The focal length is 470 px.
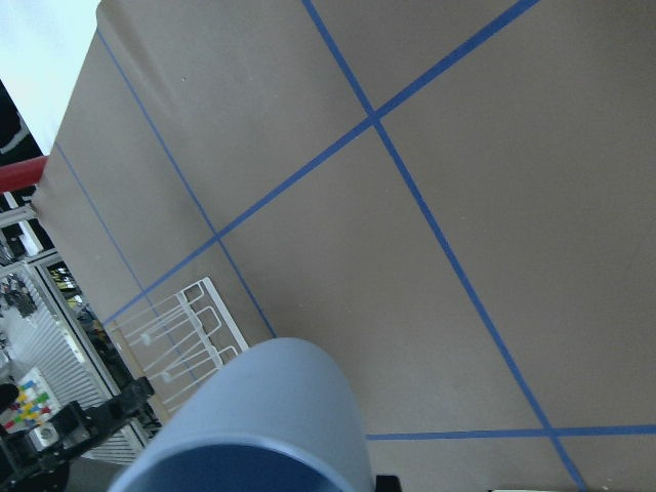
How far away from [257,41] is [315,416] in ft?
1.764

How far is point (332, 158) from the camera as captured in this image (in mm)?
573

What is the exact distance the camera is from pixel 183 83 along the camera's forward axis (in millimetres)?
699

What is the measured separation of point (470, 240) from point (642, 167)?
16.7 centimetres

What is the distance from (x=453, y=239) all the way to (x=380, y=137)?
136mm

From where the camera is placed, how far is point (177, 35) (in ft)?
2.186

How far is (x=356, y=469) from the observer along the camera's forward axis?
12.8cm

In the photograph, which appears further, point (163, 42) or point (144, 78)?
point (144, 78)

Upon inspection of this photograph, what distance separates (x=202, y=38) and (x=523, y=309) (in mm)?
528

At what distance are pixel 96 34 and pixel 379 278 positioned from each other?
0.638m

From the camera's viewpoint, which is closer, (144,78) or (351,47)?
(351,47)

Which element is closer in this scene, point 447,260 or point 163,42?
point 447,260

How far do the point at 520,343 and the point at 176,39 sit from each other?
1.977 ft

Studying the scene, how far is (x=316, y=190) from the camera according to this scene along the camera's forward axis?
0.612 m

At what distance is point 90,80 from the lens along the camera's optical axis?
0.872m

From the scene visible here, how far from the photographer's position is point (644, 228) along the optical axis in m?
0.387

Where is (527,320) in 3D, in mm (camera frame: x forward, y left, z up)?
(488, -206, -78)

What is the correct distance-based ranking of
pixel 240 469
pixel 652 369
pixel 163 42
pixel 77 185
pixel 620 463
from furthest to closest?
1. pixel 77 185
2. pixel 163 42
3. pixel 620 463
4. pixel 652 369
5. pixel 240 469

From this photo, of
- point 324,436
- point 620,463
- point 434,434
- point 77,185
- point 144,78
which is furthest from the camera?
point 77,185

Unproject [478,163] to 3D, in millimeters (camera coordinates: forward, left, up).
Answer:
(457, -145, 78)

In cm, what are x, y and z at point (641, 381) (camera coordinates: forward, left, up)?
(43.7, -29.1, -12.8)

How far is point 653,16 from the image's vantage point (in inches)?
13.04

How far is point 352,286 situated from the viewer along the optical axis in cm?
63.8
